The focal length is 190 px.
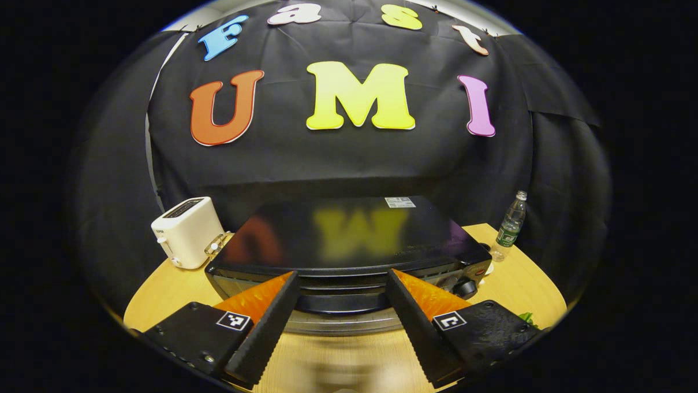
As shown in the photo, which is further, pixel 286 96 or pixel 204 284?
pixel 286 96

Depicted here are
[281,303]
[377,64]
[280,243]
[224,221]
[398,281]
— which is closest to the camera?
[281,303]

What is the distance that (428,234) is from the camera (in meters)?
0.212

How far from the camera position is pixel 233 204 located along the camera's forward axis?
0.552 meters

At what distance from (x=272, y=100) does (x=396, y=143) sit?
0.432 m

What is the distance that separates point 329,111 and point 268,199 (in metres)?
0.375

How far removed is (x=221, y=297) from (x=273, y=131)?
0.520 meters

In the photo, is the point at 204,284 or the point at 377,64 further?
the point at 377,64

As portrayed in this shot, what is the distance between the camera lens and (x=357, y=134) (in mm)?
541

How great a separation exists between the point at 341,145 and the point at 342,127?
67mm

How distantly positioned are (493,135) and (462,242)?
2.286 ft

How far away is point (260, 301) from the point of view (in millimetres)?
91

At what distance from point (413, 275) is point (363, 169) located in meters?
0.451

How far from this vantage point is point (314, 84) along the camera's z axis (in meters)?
0.482

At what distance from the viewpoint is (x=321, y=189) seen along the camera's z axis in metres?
0.571

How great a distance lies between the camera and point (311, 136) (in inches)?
20.81

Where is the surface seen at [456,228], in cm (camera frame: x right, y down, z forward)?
(15.1, 4.9, 22.2)

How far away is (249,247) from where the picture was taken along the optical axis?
19.0 cm

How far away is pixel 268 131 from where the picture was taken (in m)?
0.508

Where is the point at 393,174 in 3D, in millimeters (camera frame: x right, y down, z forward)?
(144, -80, 581)

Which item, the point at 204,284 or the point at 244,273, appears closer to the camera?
the point at 244,273

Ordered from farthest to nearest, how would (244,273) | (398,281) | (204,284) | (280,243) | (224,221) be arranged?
(224,221) → (204,284) → (280,243) → (244,273) → (398,281)

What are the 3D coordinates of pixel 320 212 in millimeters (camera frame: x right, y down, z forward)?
(-44, 28, 285)
